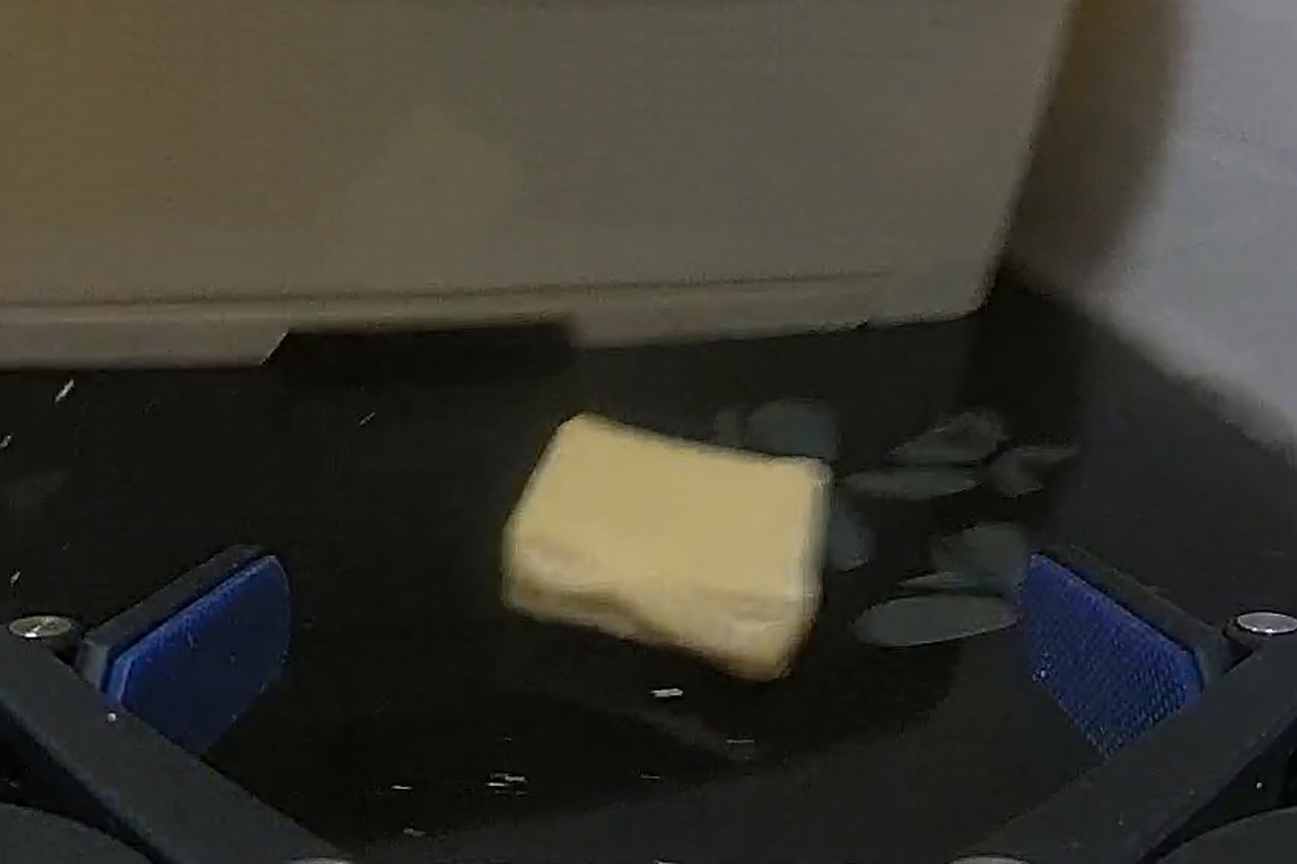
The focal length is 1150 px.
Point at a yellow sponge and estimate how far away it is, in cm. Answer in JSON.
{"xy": [645, 536], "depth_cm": 19.6}
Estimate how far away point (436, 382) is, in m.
0.275
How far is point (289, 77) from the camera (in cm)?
24.3
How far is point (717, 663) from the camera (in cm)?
19.8
